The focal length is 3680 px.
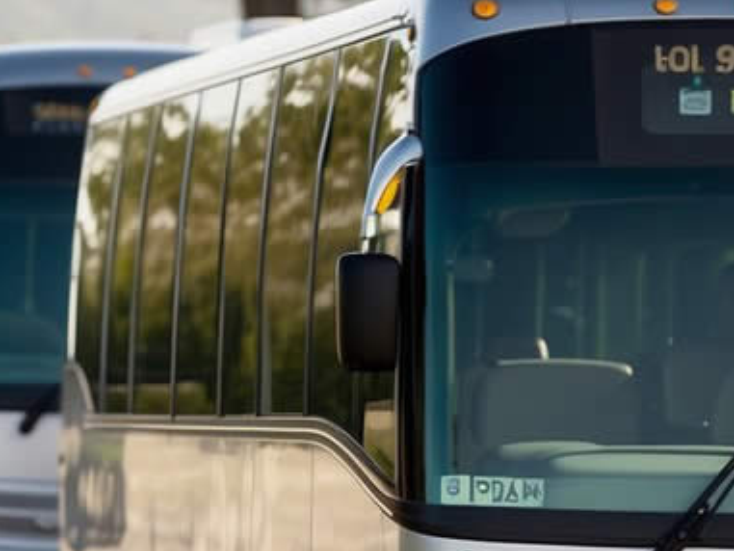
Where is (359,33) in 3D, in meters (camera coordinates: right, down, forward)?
(-0.02, -0.76, 11.66)

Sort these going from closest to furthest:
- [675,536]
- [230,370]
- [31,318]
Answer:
[675,536]
[230,370]
[31,318]

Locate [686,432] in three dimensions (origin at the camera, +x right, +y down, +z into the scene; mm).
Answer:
(908, 446, 10447)

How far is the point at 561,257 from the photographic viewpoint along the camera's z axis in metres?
10.5

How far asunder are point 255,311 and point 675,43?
242 centimetres

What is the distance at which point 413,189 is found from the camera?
1061 cm

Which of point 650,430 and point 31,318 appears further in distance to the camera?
point 31,318

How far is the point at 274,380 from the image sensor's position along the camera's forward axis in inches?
487

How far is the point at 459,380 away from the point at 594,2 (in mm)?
1212

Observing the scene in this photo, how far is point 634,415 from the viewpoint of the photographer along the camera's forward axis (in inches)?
413

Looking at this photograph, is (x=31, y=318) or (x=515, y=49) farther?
(x=31, y=318)

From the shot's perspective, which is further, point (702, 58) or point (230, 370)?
point (230, 370)

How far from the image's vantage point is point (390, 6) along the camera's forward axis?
11.4m

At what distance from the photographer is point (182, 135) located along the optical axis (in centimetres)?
1423

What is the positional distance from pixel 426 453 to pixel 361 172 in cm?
127

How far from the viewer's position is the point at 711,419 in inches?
412

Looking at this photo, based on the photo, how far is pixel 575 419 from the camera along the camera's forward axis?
10471 millimetres

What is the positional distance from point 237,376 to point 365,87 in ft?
5.64

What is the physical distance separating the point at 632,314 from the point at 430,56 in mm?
992

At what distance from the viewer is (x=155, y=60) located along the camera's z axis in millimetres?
20527

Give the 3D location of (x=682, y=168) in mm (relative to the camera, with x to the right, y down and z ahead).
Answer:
(912, -308, 10642)

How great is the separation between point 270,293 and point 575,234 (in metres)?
2.16

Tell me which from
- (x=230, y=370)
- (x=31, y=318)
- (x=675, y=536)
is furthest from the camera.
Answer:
(x=31, y=318)
